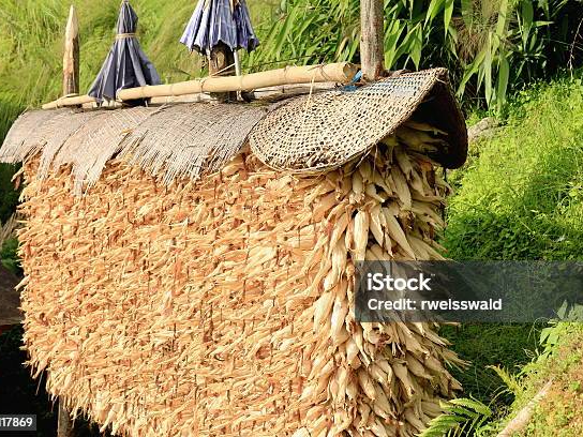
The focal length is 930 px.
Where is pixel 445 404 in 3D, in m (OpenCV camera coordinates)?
(0.70, 0.85, 4.25)

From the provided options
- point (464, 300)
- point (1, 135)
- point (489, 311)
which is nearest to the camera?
point (464, 300)

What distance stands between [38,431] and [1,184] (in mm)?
3651

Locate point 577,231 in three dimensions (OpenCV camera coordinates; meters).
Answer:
(1.79, 0.08, 5.81)

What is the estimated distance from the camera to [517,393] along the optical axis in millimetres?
4156

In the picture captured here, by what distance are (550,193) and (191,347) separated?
8.71 feet

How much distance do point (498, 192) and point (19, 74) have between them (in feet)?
26.1

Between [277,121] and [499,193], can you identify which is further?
[499,193]

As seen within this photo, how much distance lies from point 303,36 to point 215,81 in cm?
321

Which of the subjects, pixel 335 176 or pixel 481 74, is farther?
pixel 481 74

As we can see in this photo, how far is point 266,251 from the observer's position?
454cm

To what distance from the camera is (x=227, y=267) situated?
486 cm

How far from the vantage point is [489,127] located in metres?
7.79

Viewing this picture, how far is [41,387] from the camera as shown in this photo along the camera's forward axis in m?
10.5

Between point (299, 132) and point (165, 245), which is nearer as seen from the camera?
point (299, 132)

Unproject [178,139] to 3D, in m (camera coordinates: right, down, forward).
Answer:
(-0.63, -0.44, 5.20)

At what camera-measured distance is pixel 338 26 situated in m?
8.36

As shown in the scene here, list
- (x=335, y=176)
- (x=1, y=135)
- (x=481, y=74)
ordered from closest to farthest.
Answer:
(x=335, y=176)
(x=481, y=74)
(x=1, y=135)

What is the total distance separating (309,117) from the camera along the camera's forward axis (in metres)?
4.27

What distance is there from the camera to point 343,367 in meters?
4.16

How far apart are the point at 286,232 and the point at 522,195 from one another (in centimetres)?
261

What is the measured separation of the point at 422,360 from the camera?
4.28 metres

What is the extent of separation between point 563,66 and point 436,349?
417 centimetres
